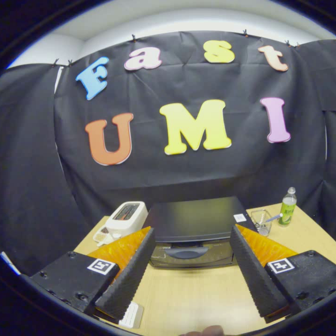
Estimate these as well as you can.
The z-distance from the camera to the point at (202,96) is 71.1 centimetres.
From where the picture was taken, the closed toaster oven seen at (194,231) is about 35.3 centimetres away.
The distance of the point at (204,83) from the closed toaster oven seen at (194,231) is about 81.2 centimetres.
Measured from the camera, the point at (197,270) is 37.2 centimetres away.
In camera coordinates, the point at (263,232) has a depth of 44.3 centimetres.
The direct distance between the point at (263,232) and the point at (197,270) works out to 30.4 centimetres.
From where the picture was taken, the point at (204,83) is about 69.1 centimetres away.
